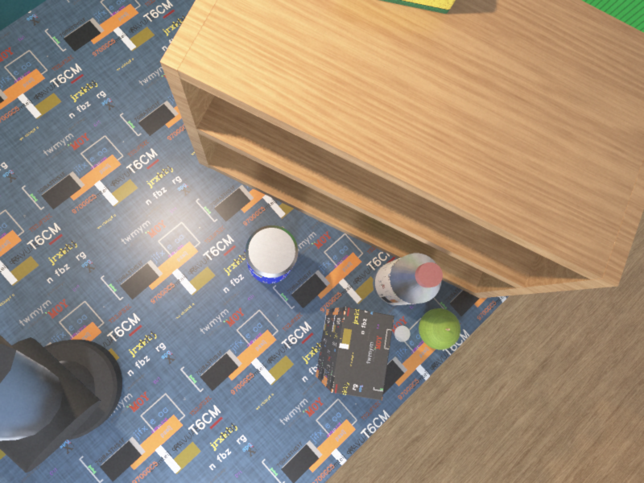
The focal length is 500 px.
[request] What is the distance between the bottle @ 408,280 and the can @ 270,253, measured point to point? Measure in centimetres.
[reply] 17.4
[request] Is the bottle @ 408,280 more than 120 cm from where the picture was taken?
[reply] No
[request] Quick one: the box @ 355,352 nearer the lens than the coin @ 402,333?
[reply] Yes
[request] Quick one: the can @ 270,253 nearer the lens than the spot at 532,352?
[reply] Yes
